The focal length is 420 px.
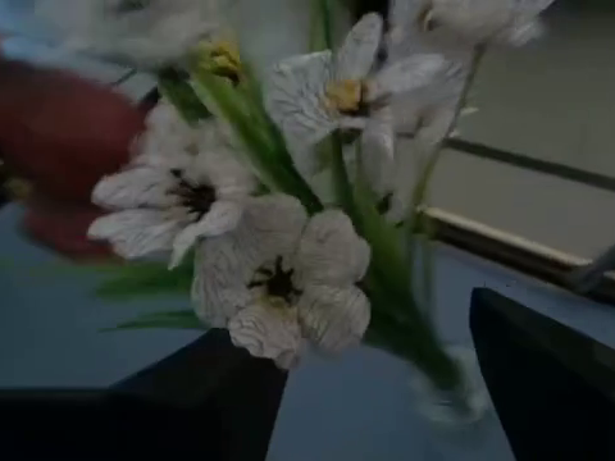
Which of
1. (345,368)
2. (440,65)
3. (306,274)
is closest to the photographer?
(306,274)

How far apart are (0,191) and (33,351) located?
1.082 ft

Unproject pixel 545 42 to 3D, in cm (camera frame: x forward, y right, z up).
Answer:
(199.8, 120.4, 95.3)

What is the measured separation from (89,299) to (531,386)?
52.9 centimetres

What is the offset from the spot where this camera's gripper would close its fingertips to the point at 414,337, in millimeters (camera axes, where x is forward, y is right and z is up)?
(78, 28, -30)

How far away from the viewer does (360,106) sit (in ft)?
0.444

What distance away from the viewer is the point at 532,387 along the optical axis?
0.074m

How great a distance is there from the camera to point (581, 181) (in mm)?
1437

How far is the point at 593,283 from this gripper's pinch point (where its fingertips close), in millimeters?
328

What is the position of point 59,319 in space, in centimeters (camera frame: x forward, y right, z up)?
(49.9, -28.2, -10.2)

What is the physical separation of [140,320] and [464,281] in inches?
13.67

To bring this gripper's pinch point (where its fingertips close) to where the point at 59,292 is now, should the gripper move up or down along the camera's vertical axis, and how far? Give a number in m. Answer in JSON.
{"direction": "down", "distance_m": 0.056}

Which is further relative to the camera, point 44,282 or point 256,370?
point 44,282

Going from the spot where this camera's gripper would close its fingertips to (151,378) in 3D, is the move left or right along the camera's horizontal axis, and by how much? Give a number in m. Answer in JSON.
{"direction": "left", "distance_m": 0.043}

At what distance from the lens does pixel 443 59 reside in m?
0.135

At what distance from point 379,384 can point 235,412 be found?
0.320 m

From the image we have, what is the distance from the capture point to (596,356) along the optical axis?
0.065 meters

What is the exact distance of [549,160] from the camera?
153.6 centimetres

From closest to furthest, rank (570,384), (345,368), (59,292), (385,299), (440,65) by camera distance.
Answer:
(570,384) < (440,65) < (385,299) < (345,368) < (59,292)

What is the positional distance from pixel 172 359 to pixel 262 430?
2.6 centimetres

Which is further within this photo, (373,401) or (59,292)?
(59,292)

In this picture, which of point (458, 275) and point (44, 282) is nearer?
point (458, 275)

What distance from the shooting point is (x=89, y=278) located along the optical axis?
0.530m

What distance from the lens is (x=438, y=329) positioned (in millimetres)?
376

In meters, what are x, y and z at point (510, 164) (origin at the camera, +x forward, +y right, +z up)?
(1.572, 0.801, 0.260)

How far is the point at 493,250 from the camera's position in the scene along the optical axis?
403 millimetres

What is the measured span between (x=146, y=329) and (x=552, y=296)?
413 millimetres
